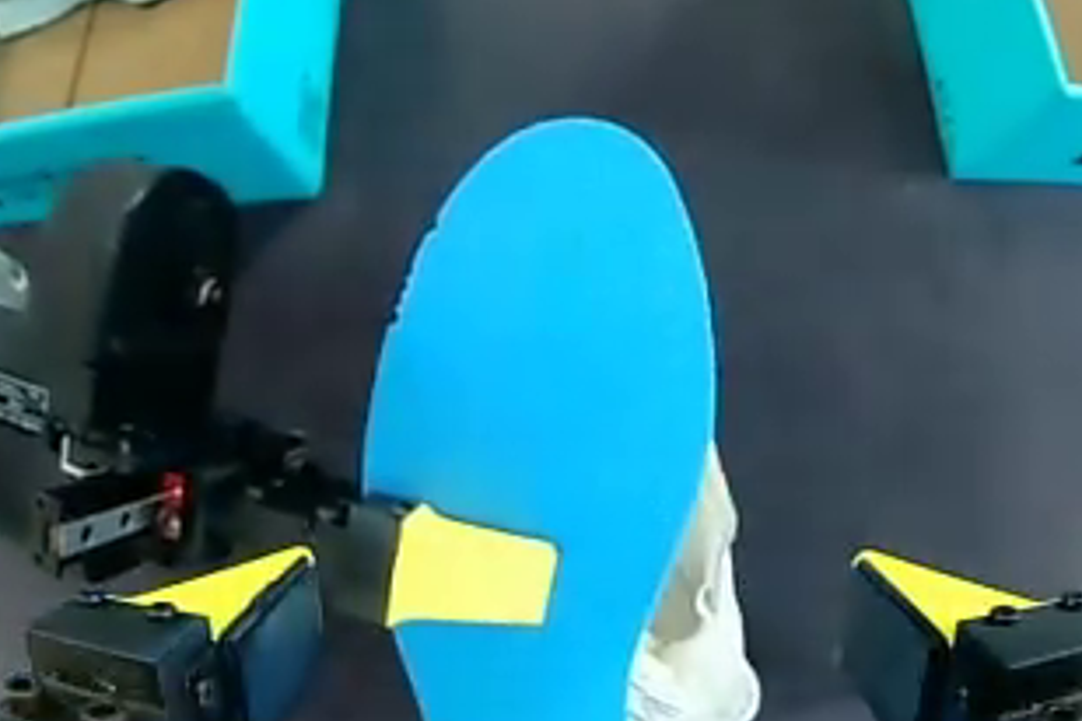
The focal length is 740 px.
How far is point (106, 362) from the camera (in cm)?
15.1
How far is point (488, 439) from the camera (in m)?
0.179
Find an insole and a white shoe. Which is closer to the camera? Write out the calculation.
Insole: pixel (548, 355), depth: about 18.4 cm
White shoe: pixel (695, 652), depth: about 30.1 cm
Comparison: 18.4 < 30.1
Closer to the camera: insole
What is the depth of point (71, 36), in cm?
44.6
